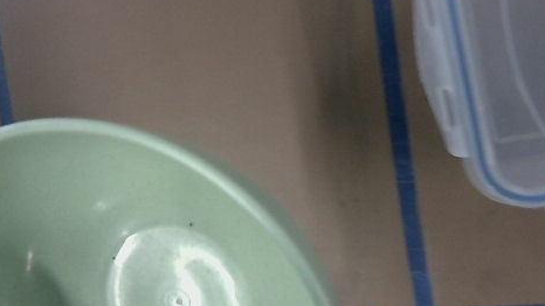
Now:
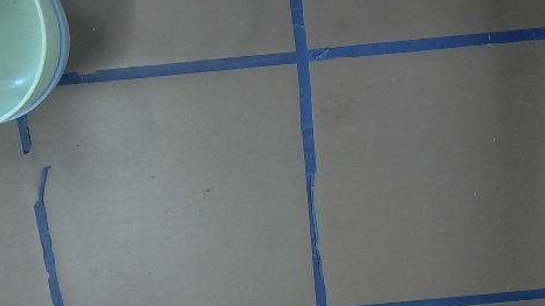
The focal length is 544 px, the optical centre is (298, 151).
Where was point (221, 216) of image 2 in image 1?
out of view
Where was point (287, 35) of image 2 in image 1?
[402, 287]
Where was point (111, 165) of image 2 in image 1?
out of view
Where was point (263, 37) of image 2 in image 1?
[366, 289]
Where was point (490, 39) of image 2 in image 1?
out of view
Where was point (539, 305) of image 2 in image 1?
out of view
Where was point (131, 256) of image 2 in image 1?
out of view
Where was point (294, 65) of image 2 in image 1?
out of view
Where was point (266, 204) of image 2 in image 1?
out of view
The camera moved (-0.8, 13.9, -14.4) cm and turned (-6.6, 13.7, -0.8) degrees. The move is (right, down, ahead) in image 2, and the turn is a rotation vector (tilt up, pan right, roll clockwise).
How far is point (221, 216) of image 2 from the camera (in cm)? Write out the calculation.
Match in image 1: out of view, so can't triangulate
Estimated depth ≈ 49.5 cm
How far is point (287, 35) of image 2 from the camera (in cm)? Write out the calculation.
Match in image 1: (402, 287)
Lens distortion: small
With the camera's turn undone = (402, 287) rotated by (6.6, -13.7, 0.8) degrees = (268, 221)
Disparity in y = 221 − 35 = 186 px
Pixels from centre = 221 − 151 = 70 px
Depth = (focal length × move down − pixels from centre × move ahead) ÷ disparity = (544 × 13.9 − 70 × (-14.4)) ÷ 186 = (7561.6 − (-1008)) ÷ 186 = 8569.6 ÷ 186 = 46.1 cm
